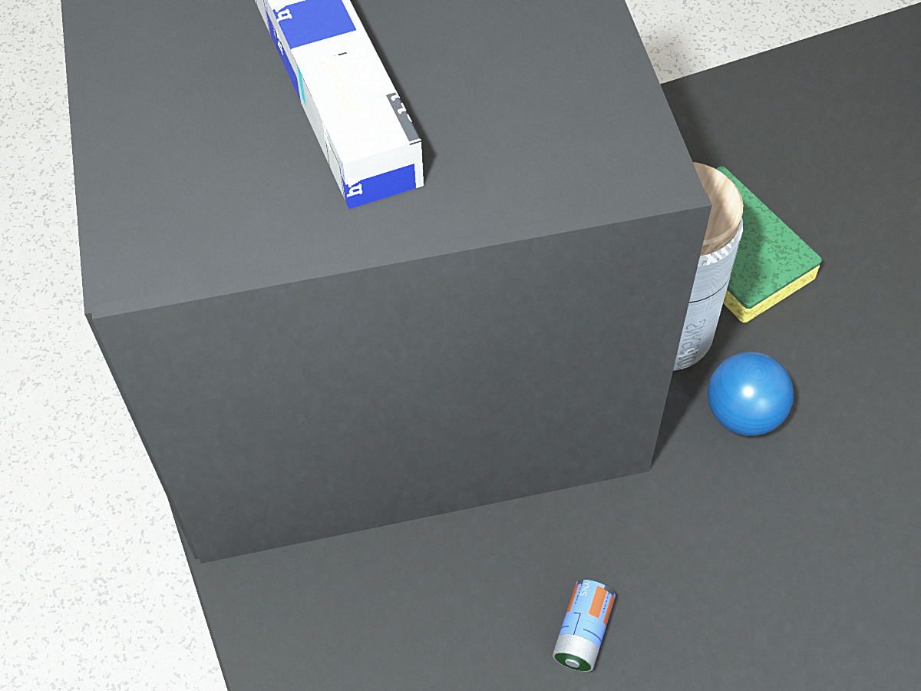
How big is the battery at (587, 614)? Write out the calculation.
Real size ≈ 5.5 cm
Edges: (570, 668), (598, 582)
Apparent size = √((598 - 570)² + (668 - 582)²) = 90 px
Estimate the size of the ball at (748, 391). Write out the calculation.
Real size ≈ 5.5 cm
Edges: (720, 363), (780, 423)
Apparent size = √((780 - 720)² + (423 - 363)²) = 85 px
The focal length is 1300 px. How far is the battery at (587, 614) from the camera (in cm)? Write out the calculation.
Depth = focal length × real size / apparent size = 1300 × 5.5 / 90 = 79.4 cm
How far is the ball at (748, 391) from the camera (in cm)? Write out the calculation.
Depth = focal length × real size / apparent size = 1300 × 5.5 / 85 = 84.1 cm
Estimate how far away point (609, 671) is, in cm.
80.5
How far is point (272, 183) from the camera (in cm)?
65.4
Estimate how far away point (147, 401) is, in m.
0.677
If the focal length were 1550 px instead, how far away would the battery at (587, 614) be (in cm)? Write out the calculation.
Depth = focal length × real size / apparent size = 1550 × 5.5 / 90 = 94.7 cm
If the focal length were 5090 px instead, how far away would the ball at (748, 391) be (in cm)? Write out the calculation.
Depth = focal length × real size / apparent size = 5090 × 5.5 / 85 = 329.4 cm
